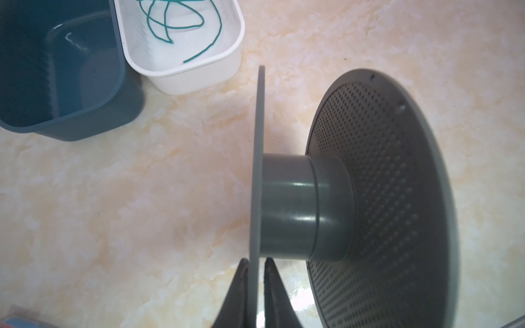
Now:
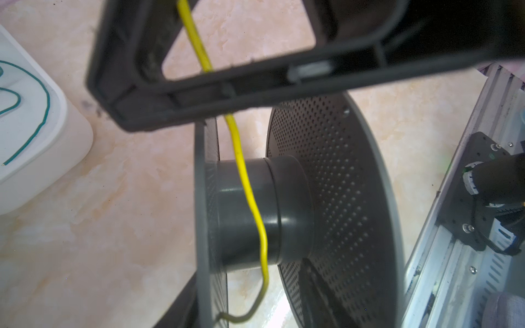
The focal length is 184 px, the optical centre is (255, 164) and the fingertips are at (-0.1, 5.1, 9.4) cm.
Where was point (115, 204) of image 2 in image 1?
[235, 124]
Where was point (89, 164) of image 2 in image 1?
[227, 87]
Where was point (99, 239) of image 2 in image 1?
[216, 143]
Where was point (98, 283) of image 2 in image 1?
[205, 172]
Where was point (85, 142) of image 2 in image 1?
[232, 70]
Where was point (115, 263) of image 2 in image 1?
[220, 165]
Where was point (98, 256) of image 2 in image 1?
[211, 154]
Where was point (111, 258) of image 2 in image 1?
[219, 160]
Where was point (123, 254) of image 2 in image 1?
[227, 162]
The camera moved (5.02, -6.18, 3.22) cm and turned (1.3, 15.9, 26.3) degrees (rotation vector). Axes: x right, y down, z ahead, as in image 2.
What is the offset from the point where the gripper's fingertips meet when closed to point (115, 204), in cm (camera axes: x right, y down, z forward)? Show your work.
Same point in image 1: (235, 124)
Lens distortion: small, but non-square pixels can throw off triangulation
Depth ≈ 23.3 cm
Right of the camera ≈ -17.7 cm
Down from the camera ≈ 4.7 cm
Offset = (right, down, depth) - fingertips = (-17.7, 4.7, 23.3) - (-0.1, 5.1, 9.4) = (-17.6, -0.4, 13.9) cm
Between the fingers? no
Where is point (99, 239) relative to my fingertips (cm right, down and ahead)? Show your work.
Same point in image 1: (216, 143)
Lens distortion: small, but non-square pixels can throw off triangulation
Depth ≈ 22.0 cm
Right of the camera ≈ -18.6 cm
Down from the camera ≈ 8.5 cm
Offset = (right, down, depth) - fingertips = (-18.6, 8.5, 22.0) - (-0.1, 5.1, 9.4) = (-18.5, 3.4, 12.6) cm
Between the fingers? no
